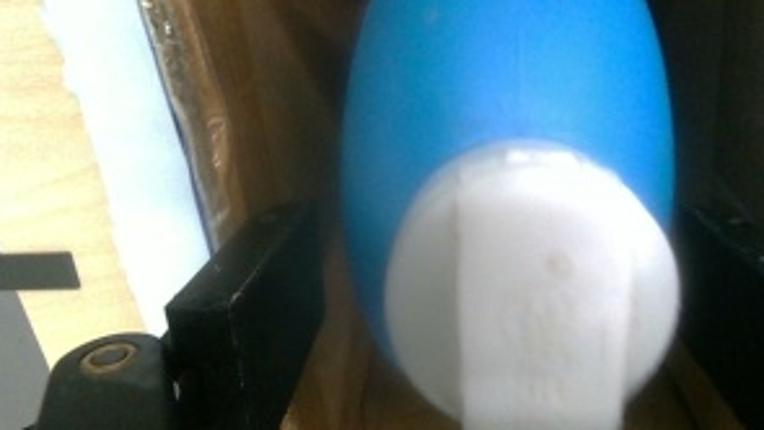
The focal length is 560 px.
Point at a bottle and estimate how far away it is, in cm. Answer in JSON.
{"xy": [464, 291], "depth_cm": 4.8}
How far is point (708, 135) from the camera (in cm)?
10.7
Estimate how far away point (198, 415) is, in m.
0.065
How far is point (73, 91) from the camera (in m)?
0.252
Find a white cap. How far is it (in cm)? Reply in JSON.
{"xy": [534, 291], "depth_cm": 4.7}
